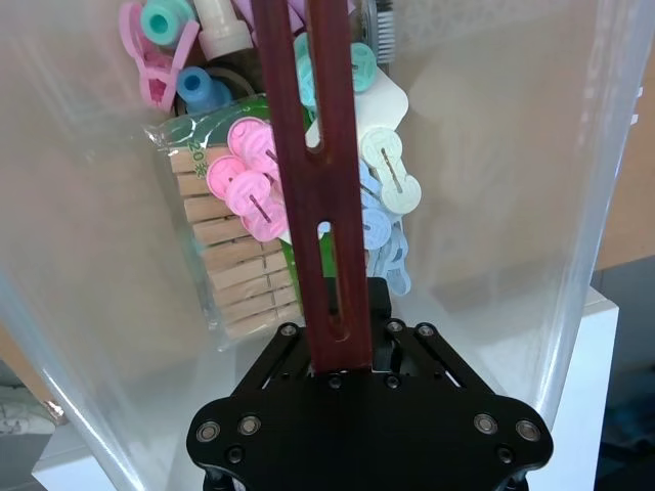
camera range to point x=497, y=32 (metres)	0.25
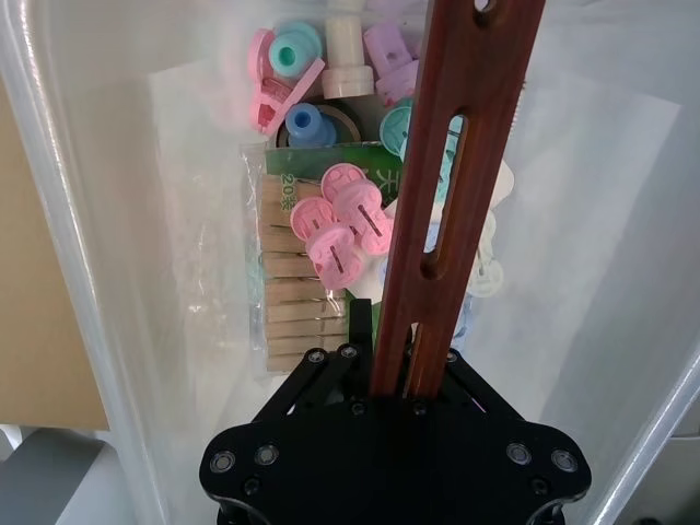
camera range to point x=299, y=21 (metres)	0.22
